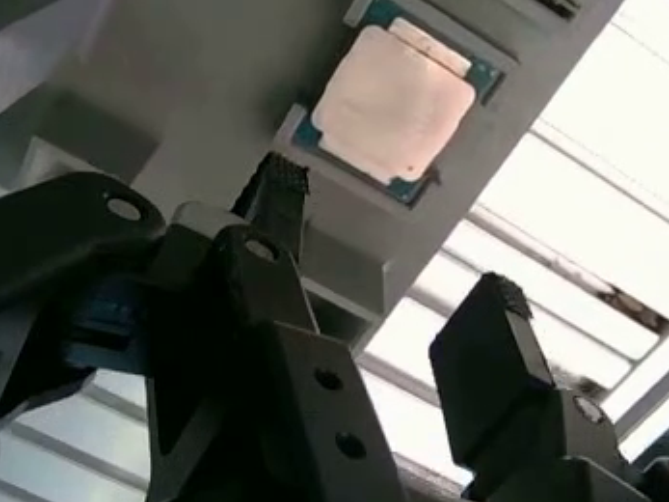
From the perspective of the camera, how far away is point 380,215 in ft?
0.918

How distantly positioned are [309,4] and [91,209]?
0.161 metres

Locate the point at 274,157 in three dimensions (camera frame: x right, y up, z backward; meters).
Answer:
(-0.012, 0.018, -0.149)

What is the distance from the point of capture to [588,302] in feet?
0.993

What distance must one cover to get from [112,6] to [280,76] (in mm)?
58

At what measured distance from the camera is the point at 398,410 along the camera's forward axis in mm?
329

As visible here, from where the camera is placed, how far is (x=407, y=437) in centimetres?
33.6

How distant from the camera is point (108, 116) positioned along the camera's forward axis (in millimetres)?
266

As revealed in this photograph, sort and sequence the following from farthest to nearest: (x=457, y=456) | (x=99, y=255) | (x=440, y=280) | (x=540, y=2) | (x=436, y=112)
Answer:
(x=440, y=280), (x=436, y=112), (x=540, y=2), (x=457, y=456), (x=99, y=255)

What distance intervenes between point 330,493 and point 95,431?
0.296 meters

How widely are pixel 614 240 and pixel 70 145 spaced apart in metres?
0.197

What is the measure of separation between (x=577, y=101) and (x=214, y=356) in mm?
201

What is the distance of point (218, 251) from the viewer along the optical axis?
113 mm

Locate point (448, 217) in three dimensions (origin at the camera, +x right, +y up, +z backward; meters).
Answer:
(0.041, 0.012, -0.280)

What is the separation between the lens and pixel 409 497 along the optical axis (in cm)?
8.5

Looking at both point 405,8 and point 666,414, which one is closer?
point 405,8

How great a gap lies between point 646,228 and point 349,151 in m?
0.119

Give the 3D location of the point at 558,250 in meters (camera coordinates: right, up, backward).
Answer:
(0.085, 0.000, -0.292)

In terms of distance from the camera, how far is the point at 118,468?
35.1cm

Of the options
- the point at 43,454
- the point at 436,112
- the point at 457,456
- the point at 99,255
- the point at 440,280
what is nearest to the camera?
the point at 99,255

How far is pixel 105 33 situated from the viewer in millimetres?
253

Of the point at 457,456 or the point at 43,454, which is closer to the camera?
the point at 457,456

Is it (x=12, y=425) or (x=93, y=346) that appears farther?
(x=12, y=425)
